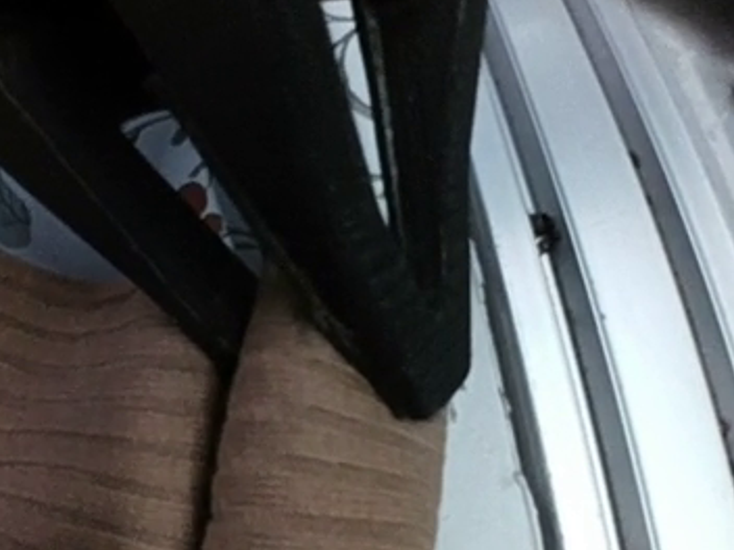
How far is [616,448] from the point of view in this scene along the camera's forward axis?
0.123 metres

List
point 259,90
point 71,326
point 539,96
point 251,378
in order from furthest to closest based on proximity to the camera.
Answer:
point 539,96, point 71,326, point 251,378, point 259,90

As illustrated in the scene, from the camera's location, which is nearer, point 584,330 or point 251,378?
point 251,378

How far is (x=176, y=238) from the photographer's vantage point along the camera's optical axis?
0.095m

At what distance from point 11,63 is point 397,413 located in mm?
67

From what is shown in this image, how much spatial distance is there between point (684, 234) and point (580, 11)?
0.068 meters

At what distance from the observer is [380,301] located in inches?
3.26

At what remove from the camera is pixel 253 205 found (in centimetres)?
7.6

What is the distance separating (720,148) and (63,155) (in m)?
0.145

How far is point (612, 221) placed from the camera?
145mm

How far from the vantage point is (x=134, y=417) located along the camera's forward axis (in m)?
0.100

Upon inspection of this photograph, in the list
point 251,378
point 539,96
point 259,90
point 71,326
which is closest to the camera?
point 259,90

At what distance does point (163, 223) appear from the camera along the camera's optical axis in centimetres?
9.4

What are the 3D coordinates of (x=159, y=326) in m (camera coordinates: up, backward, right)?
(-0.008, -0.107, -0.032)

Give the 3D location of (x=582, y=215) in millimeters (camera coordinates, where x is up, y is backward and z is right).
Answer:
(13, -145, 45)

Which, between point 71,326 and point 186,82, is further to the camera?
point 71,326

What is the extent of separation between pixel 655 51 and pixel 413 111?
0.108m

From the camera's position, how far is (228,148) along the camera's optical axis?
0.071 meters

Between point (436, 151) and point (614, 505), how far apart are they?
0.072 m

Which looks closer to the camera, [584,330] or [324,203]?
[324,203]

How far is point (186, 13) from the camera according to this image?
0.062 metres

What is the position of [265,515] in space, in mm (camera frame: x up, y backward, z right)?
(-29, -82, -12)

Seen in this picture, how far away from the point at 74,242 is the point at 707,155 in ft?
0.466
